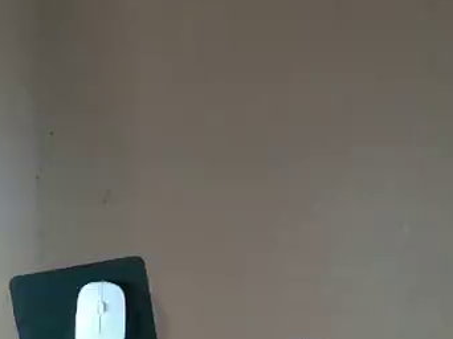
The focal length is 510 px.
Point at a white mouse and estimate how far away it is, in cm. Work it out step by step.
Position in the image: (101, 306)
Opposite edges: (75, 326), (125, 328)
Apparent size = sqrt((125 - 75)^2 + (328 - 326)^2) = 50 px
Actual size ≈ 5.8 cm
Distance = focal length * actual size / apparent size = 510 * 5.8 / 50 = 59.2 cm
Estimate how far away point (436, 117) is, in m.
0.62
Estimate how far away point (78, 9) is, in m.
0.59
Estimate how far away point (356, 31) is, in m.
0.61
